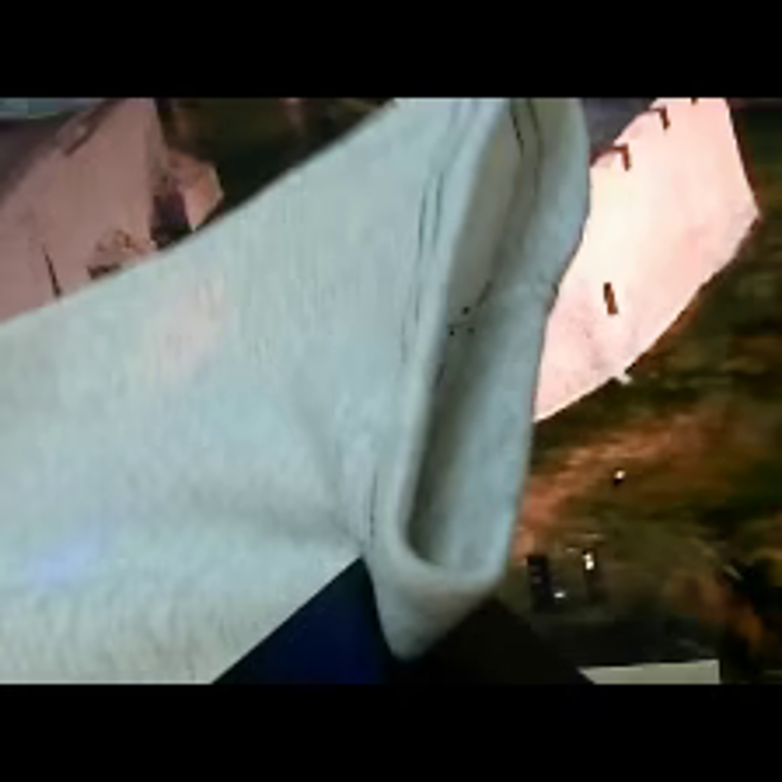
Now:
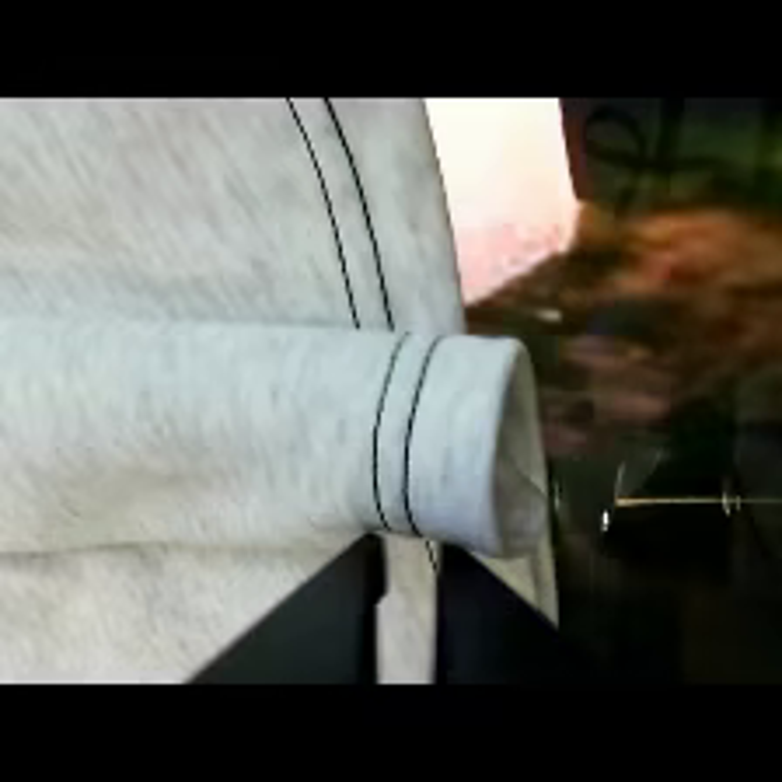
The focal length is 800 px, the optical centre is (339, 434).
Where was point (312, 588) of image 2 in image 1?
on the gripper
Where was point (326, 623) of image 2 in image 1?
on the gripper
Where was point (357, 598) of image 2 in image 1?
on the gripper
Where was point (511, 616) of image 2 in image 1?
on the gripper
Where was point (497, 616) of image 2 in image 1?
on the gripper
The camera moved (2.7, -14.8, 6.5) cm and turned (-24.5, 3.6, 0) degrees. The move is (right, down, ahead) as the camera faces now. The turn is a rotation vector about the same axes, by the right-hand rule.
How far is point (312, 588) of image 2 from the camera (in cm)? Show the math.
In image 1: it moves with the camera, so can't triangulate
Estimated depth ~ 13.4 cm
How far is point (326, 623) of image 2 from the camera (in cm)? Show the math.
In image 1: it moves with the camera, so can't triangulate
Estimated depth ~ 12.1 cm
